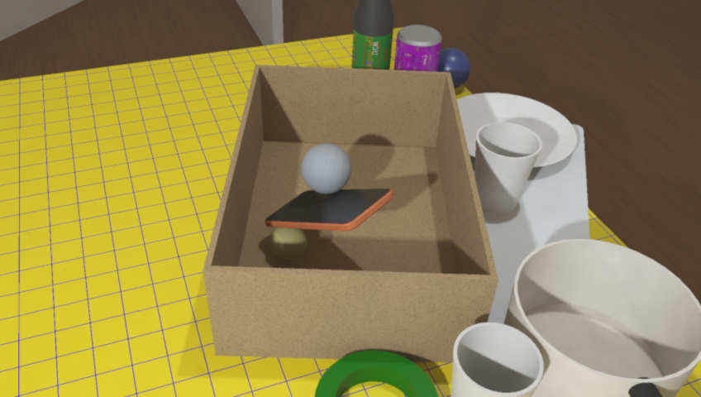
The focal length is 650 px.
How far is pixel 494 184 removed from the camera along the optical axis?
0.796 m

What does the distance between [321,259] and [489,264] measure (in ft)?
0.747

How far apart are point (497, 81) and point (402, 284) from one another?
228.9 centimetres

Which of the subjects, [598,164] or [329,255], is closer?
[329,255]

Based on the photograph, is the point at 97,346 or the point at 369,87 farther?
the point at 369,87

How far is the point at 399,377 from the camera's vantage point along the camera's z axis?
0.610 metres

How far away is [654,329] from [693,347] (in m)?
0.073

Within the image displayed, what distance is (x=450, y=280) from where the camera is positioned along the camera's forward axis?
0.572m

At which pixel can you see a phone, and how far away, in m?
(330, 209), 0.688 m

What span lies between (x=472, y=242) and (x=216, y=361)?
0.925 feet

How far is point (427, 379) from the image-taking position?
0.603m

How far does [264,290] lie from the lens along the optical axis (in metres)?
0.582

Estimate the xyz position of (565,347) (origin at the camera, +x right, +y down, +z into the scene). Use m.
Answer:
(0.219, 0.153, 0.662)

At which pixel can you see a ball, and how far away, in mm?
(455, 65), 1024 mm

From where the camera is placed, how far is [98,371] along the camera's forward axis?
2.044 ft

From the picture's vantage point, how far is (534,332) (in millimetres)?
559

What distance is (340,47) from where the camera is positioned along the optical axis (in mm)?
1174

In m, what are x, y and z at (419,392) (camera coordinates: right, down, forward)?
(0.063, 0.177, 0.592)

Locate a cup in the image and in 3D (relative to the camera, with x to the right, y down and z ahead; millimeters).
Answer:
(501, 170), at (181, -33, 778)

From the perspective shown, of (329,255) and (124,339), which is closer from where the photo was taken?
(124,339)
